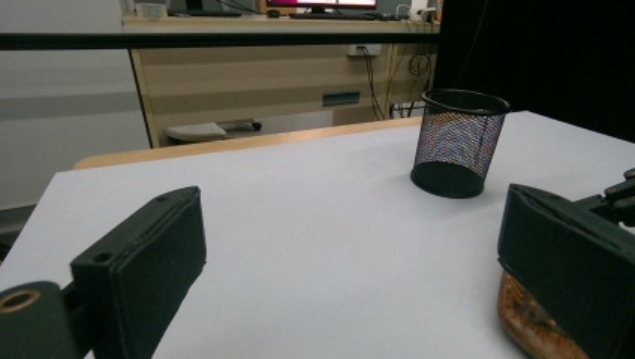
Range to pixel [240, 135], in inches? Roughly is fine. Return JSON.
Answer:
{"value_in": 83}
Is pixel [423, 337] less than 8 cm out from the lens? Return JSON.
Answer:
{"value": false}
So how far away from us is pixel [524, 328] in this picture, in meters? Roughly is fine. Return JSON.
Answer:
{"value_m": 0.18}
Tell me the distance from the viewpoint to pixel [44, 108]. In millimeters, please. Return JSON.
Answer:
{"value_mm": 1123}
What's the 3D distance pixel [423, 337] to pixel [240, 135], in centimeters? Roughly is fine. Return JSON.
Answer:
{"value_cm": 202}
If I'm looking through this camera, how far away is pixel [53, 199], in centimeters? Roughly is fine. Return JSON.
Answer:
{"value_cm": 33}
